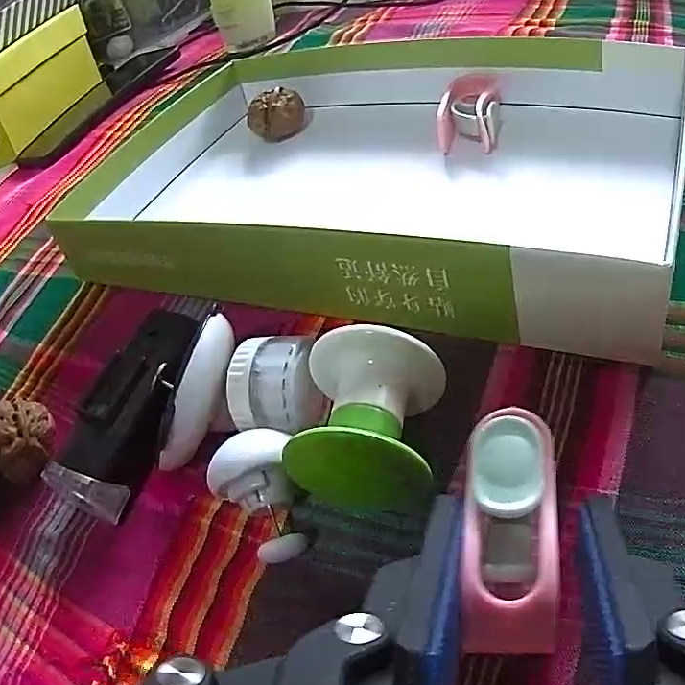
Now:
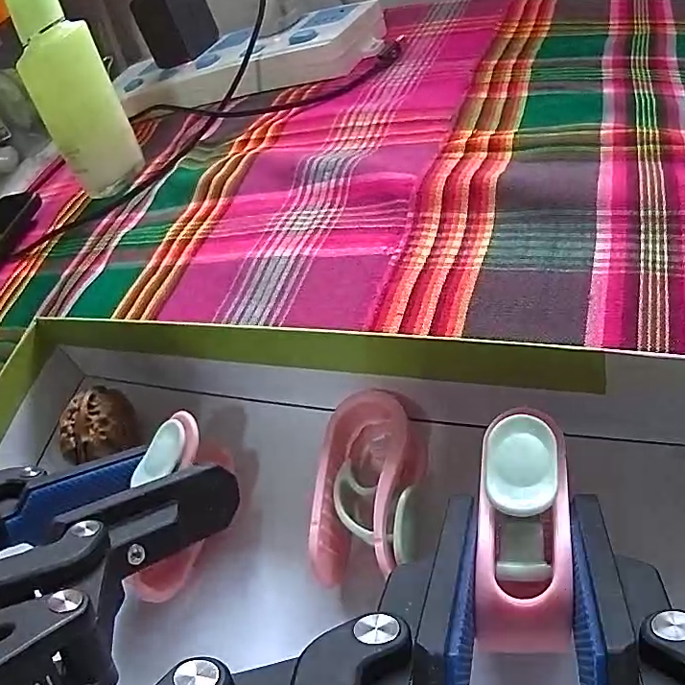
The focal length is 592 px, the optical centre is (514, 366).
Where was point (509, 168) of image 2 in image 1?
[551, 32]
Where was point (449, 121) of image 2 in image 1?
[512, 15]
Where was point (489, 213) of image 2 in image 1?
hidden
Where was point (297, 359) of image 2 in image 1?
[430, 61]
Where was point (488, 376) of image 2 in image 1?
[537, 63]
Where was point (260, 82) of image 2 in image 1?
out of view
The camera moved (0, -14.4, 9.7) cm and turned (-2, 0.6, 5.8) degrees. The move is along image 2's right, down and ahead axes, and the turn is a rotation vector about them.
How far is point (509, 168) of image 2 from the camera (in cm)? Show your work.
In image 1: (551, 32)
Lens distortion: too large to triangulate
Depth ≈ 22.3 cm
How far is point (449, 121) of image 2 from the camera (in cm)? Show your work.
In image 1: (512, 15)
Lens distortion: too large to triangulate
Depth ≈ 25.8 cm
